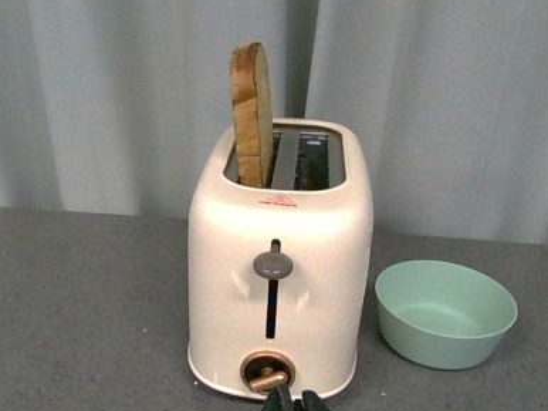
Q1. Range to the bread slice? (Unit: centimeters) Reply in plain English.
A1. 38.7 cm.

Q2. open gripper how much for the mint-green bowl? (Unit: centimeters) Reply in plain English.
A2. I'd estimate 11.4 cm.

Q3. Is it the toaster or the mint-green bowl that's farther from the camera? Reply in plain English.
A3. Looks like the mint-green bowl.

